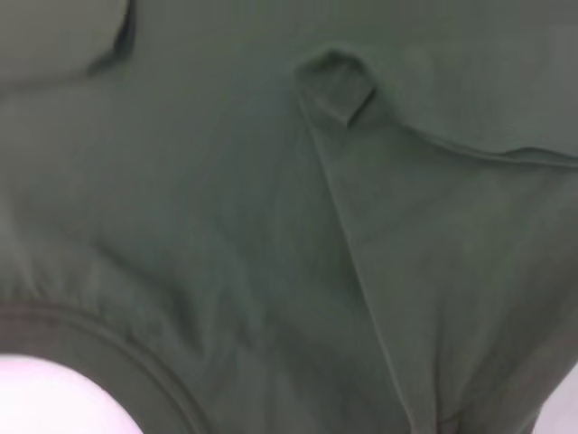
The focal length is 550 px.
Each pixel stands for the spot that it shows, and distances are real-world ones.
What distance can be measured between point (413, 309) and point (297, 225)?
0.217 feet

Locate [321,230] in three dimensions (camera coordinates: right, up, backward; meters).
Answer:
(0.012, -0.006, -0.256)

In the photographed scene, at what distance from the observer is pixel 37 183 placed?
1.034 ft

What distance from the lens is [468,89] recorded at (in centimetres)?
25.5

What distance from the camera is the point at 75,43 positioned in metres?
0.335

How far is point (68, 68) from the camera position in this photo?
1.089ft

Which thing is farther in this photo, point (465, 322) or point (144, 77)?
point (144, 77)

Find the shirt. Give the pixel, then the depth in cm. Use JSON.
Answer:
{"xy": [226, 226], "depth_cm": 27.1}

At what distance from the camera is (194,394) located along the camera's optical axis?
251mm

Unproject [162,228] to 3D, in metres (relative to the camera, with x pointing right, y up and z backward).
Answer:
(-0.068, -0.005, -0.281)

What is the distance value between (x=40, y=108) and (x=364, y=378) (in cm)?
24.6

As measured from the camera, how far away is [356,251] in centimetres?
24.8

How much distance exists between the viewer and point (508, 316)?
222 millimetres

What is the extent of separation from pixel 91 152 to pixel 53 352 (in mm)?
109

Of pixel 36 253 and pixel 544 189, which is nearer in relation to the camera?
pixel 544 189

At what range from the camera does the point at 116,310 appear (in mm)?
274

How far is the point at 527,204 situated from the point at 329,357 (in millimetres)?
106
